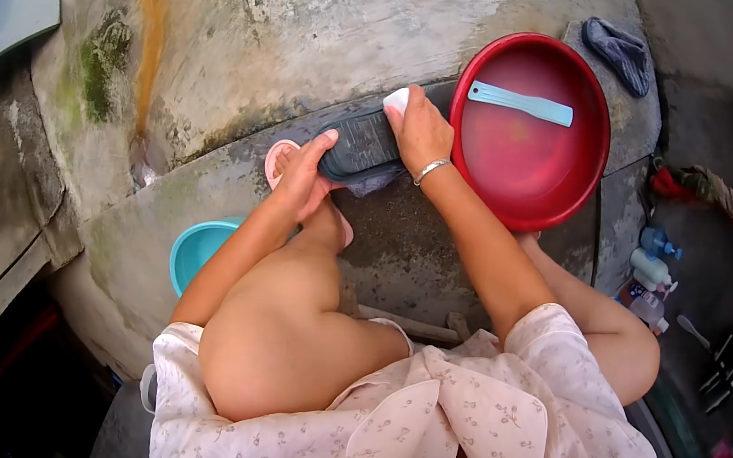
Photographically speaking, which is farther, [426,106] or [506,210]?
[506,210]

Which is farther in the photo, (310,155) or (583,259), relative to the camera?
(583,259)

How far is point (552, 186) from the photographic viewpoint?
49.7 cm

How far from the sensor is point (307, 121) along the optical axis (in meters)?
0.519

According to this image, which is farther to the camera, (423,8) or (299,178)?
(423,8)

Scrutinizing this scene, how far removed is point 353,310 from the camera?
565 millimetres

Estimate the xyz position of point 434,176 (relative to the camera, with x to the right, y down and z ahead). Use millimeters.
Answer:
(87, -66, 352)

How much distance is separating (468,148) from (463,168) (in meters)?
0.107

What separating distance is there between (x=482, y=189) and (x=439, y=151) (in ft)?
0.653

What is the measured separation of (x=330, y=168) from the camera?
0.373 metres

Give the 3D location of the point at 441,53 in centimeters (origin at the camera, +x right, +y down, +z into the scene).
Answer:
(15.6, -36.5, 49.7)

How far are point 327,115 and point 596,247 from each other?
831 mm

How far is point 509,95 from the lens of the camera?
1.446 ft

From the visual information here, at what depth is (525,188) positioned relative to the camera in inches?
20.04

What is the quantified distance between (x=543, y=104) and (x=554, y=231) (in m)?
0.344

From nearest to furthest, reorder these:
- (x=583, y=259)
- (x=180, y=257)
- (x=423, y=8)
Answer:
(x=423, y=8), (x=180, y=257), (x=583, y=259)

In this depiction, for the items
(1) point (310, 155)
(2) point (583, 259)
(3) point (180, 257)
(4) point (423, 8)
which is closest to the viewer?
(1) point (310, 155)

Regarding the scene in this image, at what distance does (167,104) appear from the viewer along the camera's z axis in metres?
0.561

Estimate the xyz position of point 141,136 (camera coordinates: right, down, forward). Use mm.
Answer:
(-705, -277, 639)

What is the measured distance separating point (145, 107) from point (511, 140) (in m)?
0.948

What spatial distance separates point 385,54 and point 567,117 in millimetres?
407

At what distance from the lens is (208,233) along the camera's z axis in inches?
22.86

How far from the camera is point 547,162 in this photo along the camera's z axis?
0.496 metres
